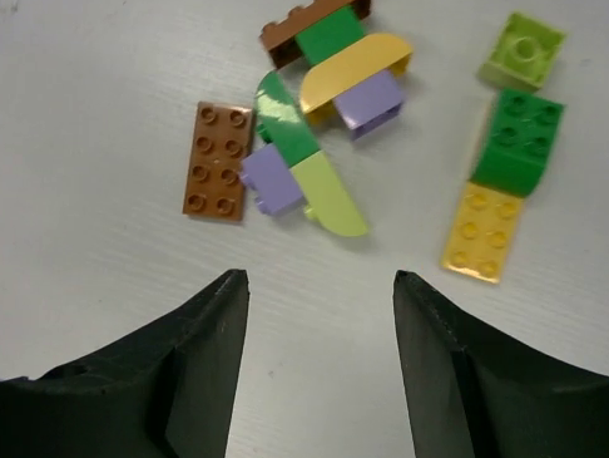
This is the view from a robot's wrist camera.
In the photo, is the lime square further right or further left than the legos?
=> Right.
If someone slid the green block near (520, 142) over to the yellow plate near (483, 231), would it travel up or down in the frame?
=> Down.
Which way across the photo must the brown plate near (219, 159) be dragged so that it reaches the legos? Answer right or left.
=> Right.
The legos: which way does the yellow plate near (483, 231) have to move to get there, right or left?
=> Left.
